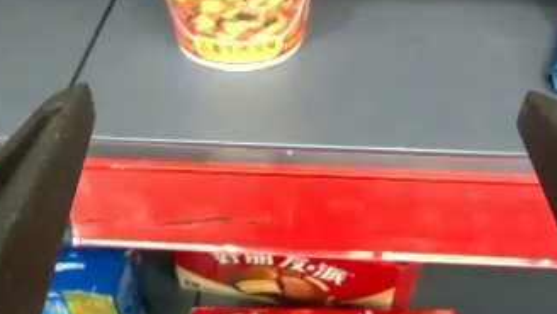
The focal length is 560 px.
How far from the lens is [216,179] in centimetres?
23.0

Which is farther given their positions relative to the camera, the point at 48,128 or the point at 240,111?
the point at 240,111

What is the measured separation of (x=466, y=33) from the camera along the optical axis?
0.279m

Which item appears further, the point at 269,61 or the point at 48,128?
the point at 269,61

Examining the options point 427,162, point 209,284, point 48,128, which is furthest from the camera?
point 209,284

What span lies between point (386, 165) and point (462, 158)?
3.1 centimetres

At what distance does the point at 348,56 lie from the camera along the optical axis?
0.879 ft

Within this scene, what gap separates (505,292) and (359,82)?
0.426 m

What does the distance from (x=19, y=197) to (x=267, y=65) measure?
0.187 meters

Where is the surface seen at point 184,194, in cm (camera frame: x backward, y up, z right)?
(-23.4, -1.5, -3.9)

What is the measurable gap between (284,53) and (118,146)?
8.8 cm

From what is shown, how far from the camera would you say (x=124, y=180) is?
0.766ft

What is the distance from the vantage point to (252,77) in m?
0.260

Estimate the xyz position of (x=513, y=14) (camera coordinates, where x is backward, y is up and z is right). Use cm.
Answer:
(-28.9, 7.5, 12.3)

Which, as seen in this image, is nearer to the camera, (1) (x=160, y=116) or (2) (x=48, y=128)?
(2) (x=48, y=128)

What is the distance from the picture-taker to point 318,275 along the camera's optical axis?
0.532m

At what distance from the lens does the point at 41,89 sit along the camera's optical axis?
0.256m

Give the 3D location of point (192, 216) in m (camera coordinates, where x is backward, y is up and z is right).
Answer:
(-0.238, -0.025, -0.036)

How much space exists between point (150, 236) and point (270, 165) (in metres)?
0.062

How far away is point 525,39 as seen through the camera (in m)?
0.276

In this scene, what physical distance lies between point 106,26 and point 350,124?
0.137 meters

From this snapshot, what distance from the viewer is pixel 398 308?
0.529 m

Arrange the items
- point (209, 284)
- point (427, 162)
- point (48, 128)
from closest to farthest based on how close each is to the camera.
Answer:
point (48, 128), point (427, 162), point (209, 284)
